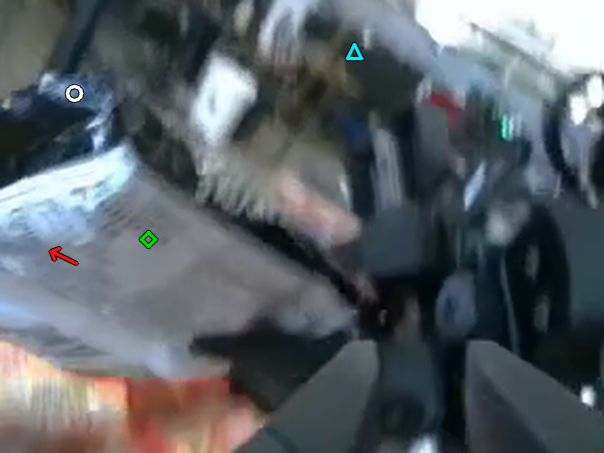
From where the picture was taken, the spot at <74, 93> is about 15.7cm away.
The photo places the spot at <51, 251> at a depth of 16.2cm.
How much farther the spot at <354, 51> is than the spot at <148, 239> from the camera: 527.6cm.
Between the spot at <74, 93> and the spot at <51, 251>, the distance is 3.6cm.
